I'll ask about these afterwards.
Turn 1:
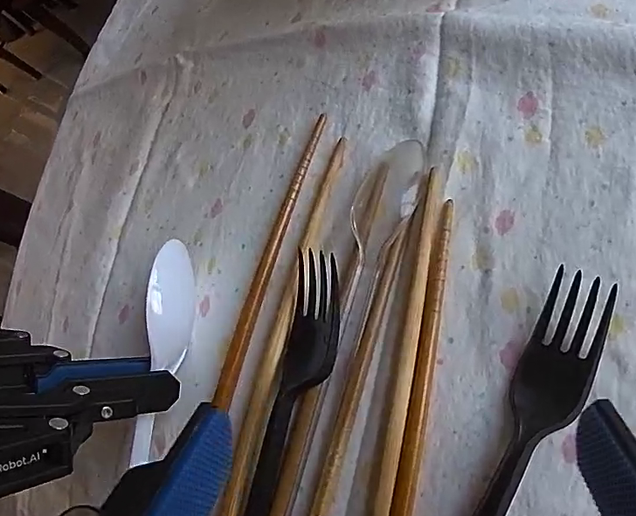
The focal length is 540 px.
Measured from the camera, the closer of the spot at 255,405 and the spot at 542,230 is the spot at 542,230.
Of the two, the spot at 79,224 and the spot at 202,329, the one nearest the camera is the spot at 202,329.
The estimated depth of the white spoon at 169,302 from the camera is 25.2 cm.
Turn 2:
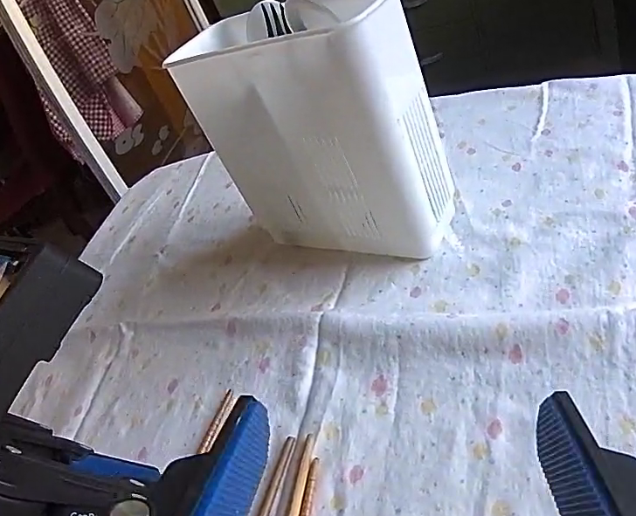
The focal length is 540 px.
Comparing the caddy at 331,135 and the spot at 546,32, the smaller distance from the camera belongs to the caddy at 331,135.
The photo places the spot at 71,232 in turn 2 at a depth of 239.8 cm.
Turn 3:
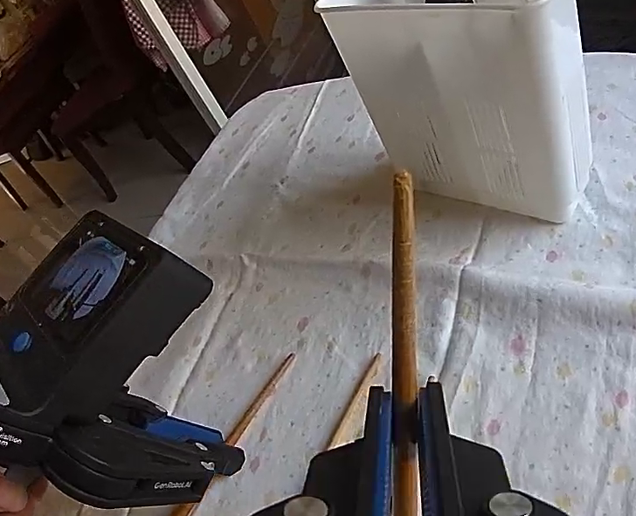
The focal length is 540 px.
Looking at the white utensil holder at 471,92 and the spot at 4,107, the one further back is the spot at 4,107.
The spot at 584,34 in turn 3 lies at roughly 159.4 cm from the camera.
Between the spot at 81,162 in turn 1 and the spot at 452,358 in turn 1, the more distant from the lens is the spot at 81,162 in turn 1.
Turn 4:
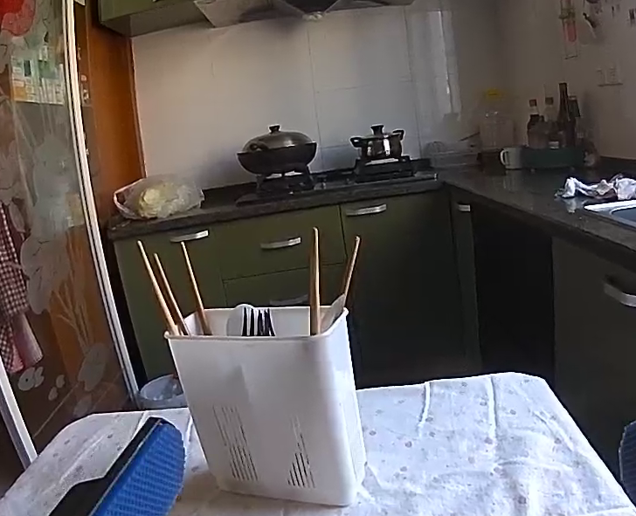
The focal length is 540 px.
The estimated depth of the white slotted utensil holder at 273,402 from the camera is 40.2 cm.
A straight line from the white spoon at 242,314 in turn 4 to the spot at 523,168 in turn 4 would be 175.6 cm long.
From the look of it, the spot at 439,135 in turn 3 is 32.3 cm from the camera.
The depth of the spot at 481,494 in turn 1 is 16.6 cm.
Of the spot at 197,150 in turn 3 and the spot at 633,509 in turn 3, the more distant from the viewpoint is the spot at 197,150 in turn 3.
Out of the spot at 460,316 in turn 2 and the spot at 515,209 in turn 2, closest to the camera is the spot at 460,316 in turn 2.
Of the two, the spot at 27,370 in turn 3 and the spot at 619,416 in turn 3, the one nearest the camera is the spot at 27,370 in turn 3.
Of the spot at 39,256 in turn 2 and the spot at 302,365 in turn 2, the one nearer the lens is the spot at 39,256 in turn 2.
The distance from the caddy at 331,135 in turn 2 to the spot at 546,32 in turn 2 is 174.8 cm.
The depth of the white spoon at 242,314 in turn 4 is 45.1 cm.
